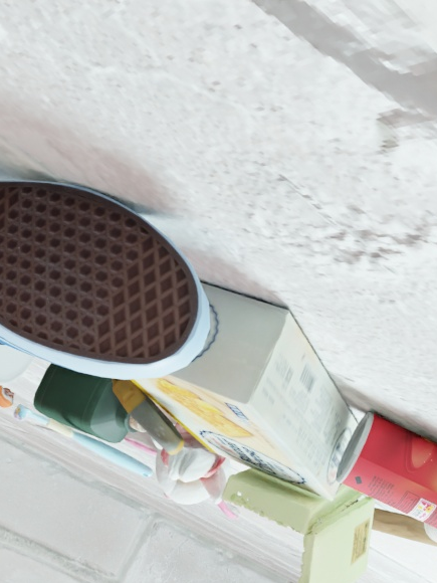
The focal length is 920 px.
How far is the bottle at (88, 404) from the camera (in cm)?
93.2
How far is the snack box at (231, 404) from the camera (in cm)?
57.9
